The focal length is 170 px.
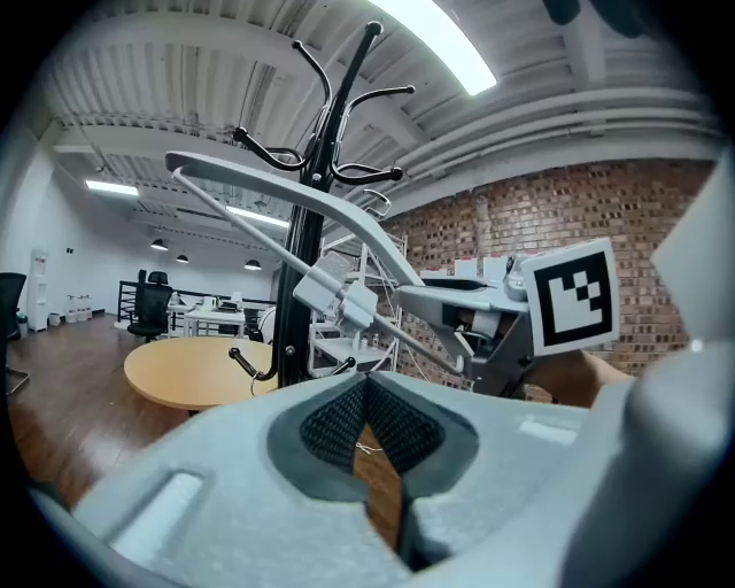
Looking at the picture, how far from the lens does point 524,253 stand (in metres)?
1.036

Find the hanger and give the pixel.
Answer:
(287,195)

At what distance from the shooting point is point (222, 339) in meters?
1.105

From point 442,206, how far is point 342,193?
66.84 inches

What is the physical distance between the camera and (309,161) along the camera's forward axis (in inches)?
8.81

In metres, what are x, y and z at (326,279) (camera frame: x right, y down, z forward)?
(-0.030, -0.008, 0.128)

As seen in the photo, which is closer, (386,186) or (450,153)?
(450,153)

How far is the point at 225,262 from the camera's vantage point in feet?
11.943

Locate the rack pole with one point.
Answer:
[306, 231]

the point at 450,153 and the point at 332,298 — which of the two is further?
the point at 450,153

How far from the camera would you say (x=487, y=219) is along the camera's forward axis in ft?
4.185

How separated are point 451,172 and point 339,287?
2150 mm

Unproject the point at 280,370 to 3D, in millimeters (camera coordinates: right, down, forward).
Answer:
(-112, 106, 202)

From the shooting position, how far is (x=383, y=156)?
184.2 centimetres

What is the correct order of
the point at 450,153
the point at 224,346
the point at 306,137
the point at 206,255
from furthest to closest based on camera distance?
the point at 206,255
the point at 306,137
the point at 450,153
the point at 224,346

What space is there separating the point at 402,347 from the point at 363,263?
101.0 centimetres

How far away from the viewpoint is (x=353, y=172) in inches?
85.69

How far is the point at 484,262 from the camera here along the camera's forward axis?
128.1cm

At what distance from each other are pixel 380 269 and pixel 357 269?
38.37 inches
